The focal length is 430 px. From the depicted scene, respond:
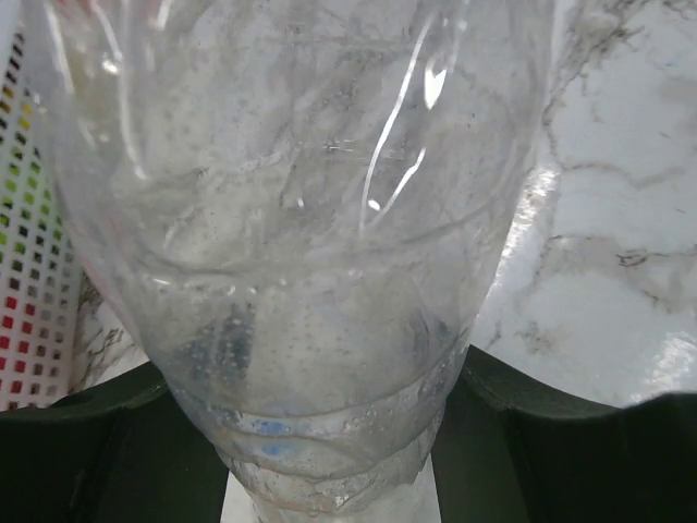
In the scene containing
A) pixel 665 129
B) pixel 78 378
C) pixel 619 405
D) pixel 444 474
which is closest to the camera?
pixel 444 474

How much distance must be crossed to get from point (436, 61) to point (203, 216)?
22.7 centimetres

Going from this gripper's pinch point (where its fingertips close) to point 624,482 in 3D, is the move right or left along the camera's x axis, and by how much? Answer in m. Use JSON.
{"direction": "right", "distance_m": 0.035}

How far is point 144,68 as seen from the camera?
34.3cm

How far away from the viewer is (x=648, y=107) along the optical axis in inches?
8.93

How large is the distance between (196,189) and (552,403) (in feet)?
1.014

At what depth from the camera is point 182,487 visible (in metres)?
0.091

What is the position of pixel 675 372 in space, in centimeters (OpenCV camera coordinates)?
(14.4, 4.7, 18.7)

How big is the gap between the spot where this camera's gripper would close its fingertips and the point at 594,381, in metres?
0.131

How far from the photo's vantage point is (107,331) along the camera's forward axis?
0.912 feet

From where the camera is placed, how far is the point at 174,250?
0.994 feet

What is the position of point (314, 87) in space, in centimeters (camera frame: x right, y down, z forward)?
(-3.1, -15.0, 35.7)

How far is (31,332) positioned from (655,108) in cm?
36.2

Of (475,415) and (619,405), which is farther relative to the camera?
(619,405)

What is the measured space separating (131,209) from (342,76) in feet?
0.661

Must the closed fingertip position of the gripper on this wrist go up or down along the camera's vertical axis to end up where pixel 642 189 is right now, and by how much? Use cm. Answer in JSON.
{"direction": "up", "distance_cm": 5.8}

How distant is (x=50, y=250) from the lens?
0.260m

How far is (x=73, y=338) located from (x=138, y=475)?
0.247 metres

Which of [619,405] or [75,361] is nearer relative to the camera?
[619,405]

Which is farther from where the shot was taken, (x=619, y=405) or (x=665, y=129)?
(x=665, y=129)

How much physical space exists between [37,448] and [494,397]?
6.8 centimetres

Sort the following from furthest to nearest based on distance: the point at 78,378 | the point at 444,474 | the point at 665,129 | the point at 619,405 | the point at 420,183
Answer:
the point at 420,183 > the point at 78,378 > the point at 665,129 > the point at 619,405 > the point at 444,474

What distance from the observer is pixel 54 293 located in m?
0.259

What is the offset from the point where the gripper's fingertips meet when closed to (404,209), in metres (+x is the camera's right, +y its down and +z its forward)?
(0.047, -0.062, 0.176)

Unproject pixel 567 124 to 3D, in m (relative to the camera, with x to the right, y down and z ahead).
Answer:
(0.121, -0.079, 0.236)

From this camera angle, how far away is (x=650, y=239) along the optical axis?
20.6 centimetres

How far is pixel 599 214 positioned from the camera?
217mm
